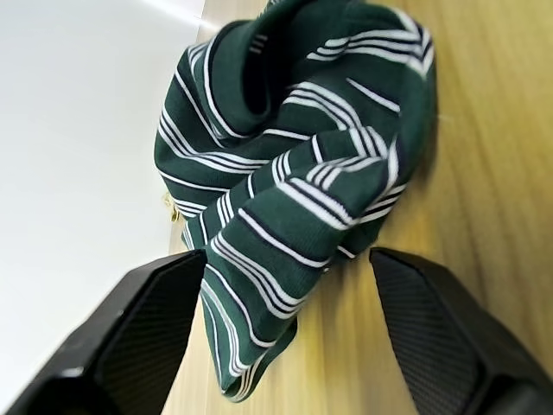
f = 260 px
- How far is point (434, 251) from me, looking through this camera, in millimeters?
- Around 97 mm.
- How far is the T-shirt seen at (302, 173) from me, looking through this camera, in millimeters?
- Around 98 mm.
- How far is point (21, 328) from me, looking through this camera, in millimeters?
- Around 481 mm.
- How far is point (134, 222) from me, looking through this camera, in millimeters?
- Around 629 mm.
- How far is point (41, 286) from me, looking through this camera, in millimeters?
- Around 513 mm.
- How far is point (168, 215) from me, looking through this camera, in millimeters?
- Around 675 mm.
